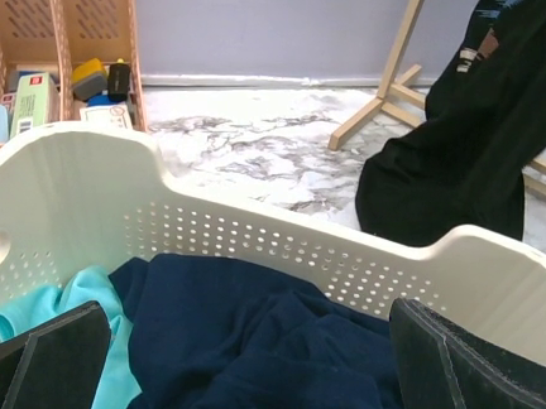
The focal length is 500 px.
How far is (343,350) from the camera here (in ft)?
0.960

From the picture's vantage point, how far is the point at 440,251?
0.327 m

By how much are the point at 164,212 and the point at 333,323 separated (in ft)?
0.474

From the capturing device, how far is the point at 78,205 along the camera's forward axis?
0.356 metres

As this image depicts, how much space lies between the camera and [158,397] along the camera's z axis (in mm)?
288

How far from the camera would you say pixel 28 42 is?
0.649 m

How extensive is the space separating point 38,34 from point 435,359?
0.682m

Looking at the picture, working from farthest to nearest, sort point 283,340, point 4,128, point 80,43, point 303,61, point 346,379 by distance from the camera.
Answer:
point 303,61, point 80,43, point 4,128, point 283,340, point 346,379

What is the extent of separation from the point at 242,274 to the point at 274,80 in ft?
1.528

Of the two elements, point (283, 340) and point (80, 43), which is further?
point (80, 43)

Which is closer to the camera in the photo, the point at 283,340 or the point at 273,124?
the point at 283,340

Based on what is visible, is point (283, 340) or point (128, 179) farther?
point (128, 179)

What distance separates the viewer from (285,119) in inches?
27.60

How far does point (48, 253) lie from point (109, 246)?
0.144 feet

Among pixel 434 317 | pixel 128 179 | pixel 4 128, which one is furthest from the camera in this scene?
pixel 4 128

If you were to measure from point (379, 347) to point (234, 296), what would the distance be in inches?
4.23

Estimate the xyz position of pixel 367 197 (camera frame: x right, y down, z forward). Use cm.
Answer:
(11.1, -0.7, 58.8)

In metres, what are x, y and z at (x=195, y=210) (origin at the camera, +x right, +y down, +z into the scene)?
(-0.055, 0.005, 0.353)

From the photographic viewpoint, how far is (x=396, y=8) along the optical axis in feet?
2.464

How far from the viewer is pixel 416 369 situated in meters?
0.121

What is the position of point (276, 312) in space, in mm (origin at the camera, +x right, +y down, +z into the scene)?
(2, 71, 322)

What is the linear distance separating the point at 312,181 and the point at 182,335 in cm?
34.8

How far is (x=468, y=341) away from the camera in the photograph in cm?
10.3
